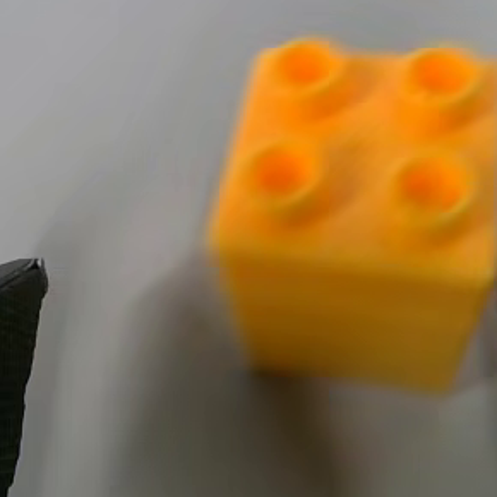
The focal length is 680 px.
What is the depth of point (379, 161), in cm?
8.3
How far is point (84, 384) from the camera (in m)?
0.11
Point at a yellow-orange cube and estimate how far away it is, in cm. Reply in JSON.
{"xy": [353, 232], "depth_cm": 7.8}
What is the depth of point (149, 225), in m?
0.12
